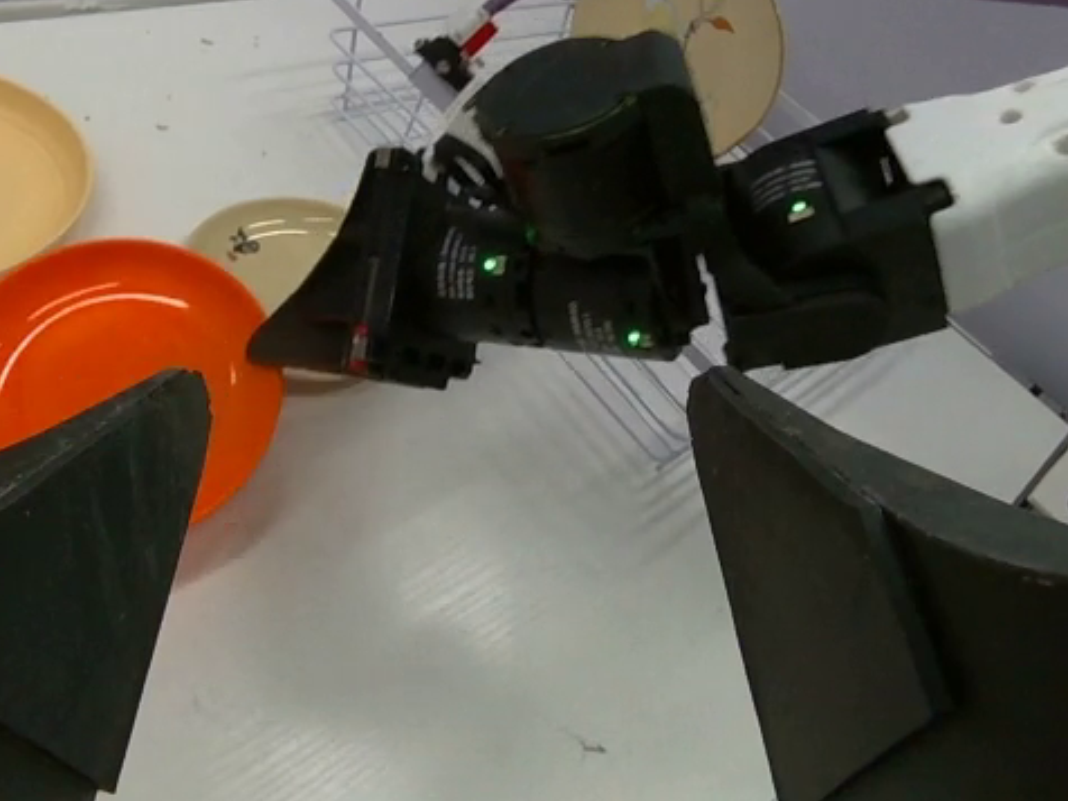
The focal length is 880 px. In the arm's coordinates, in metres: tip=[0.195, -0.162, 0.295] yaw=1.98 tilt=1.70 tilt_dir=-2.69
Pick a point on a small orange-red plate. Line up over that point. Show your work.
Small orange-red plate: at (88, 317)
Spot straight below the gripper: below the picture
Offset right in the picture ≈ -0.123 m
Offset up in the picture ≈ 0.206 m
Picture right, in the arm's axes = (cos(yaw), sin(yaw)) = (cos(1.98), sin(1.98)) = (-0.398, 0.917)
Picture up, in the arm's axes = (-sin(yaw), cos(yaw)) = (-0.917, -0.398)
Move = offset right · picture right + offset up · picture up = -0.123 · (-0.398, 0.917) + 0.206 · (-0.917, -0.398) = (-0.140, -0.195) m
Goal = tip + move = (0.195, -0.162) + (-0.140, -0.195) = (0.055, -0.357) m
Distance to move = √((-0.140)² + (-0.195)²) = 0.240 m
Already lined up (within 0.02 m)? 0.240 ≥ 0.02, so no
